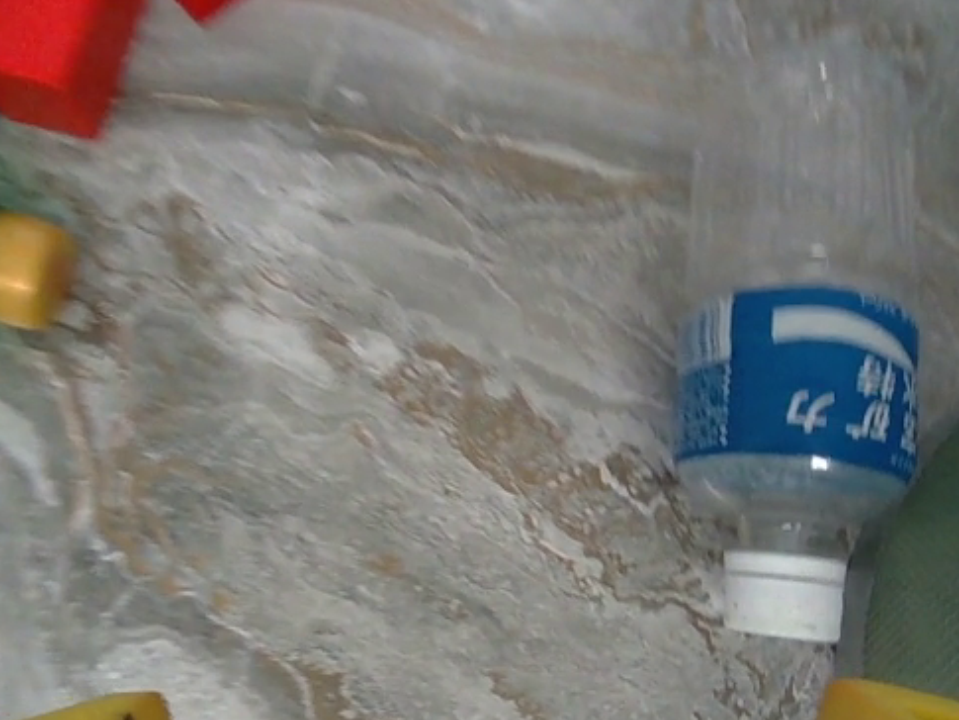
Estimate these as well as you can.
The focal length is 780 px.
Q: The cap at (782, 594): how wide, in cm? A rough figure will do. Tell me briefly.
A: It measures about 2 cm.
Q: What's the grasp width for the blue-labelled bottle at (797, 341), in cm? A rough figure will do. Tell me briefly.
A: Roughly 6 cm.
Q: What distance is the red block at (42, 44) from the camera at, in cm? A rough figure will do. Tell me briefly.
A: Approximately 21 cm.
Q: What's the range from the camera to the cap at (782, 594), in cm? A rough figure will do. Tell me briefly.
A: Close to 20 cm.
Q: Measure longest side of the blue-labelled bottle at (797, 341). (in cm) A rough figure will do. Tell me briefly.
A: I'd guess 16 cm.
